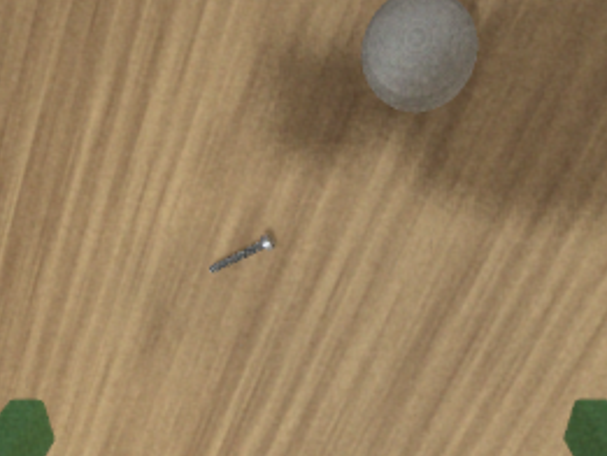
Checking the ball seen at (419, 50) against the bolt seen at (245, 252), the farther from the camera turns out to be the bolt.
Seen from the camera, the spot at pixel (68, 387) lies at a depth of 10.2 inches.
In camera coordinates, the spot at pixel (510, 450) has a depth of 8.2 inches.
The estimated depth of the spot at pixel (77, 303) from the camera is 9.9 inches.
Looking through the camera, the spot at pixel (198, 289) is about 9.3 inches away.
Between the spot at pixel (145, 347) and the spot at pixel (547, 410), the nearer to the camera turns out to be the spot at pixel (547, 410).
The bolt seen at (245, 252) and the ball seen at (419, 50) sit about 4.2 inches from each other.
